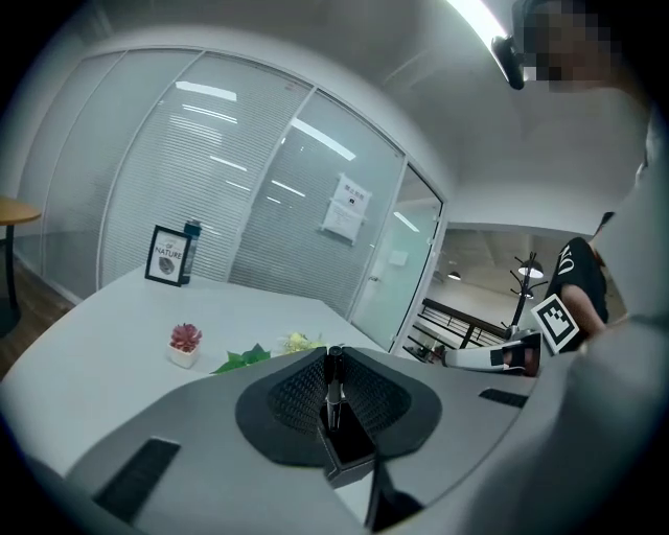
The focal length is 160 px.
How far from the marker at (332, 392) is the surface at (209, 146)?
A. 35 cm B. 69 cm C. 137 cm D. 272 cm
C.
What's the camera's distance to the marker at (332, 392)?
A. 10 cm B. 5 cm
A.
Which of these is closer to the viewer: the surface at (336, 308) or the surface at (262, 137)?
A. the surface at (336, 308) B. the surface at (262, 137)
B.
depth check: the surface at (326, 292) vs the surface at (473, 284), which is farther
A. the surface at (326, 292) B. the surface at (473, 284)
B.
Looking at this photo, what's the depth of the surface at (205, 271)?
A. 55 cm B. 87 cm
B.
depth of the surface at (234, 263)
A. 29 cm B. 53 cm C. 97 cm D. 175 cm
C.
